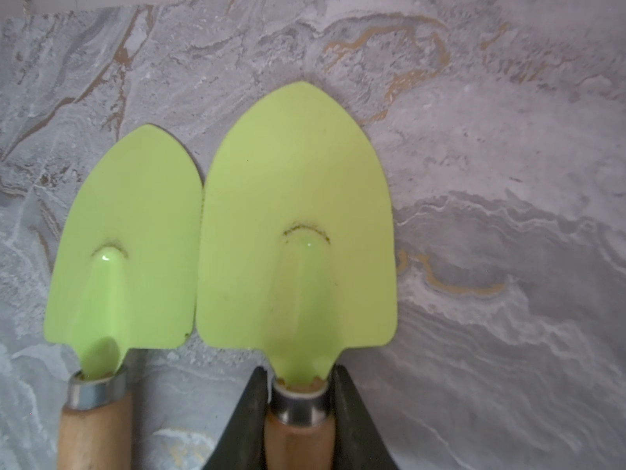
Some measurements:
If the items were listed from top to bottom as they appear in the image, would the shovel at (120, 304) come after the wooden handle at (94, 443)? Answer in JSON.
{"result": "no"}

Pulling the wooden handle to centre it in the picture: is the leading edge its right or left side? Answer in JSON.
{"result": "right"}

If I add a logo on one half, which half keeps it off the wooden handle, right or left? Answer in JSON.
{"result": "right"}

